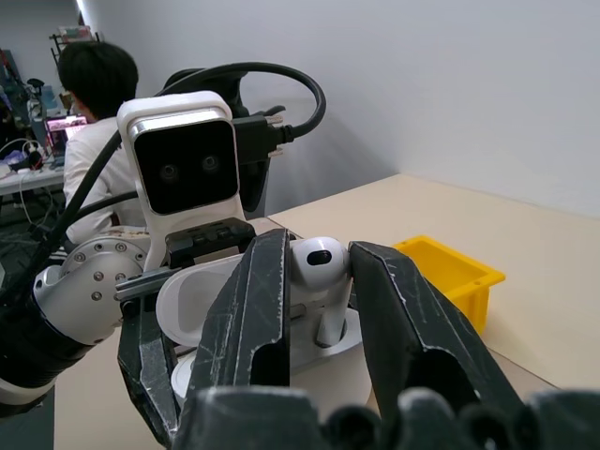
Who's closer to the camera, the point at (64, 217) or the open white case at (323, 377)?
the open white case at (323, 377)
Let me know the depth of the earbud at (321, 272).
96 millimeters
how far apart the point at (275, 406) and the open white case at (323, 377)
66 millimeters
Let me know the depth of the point at (275, 406).
47 millimeters
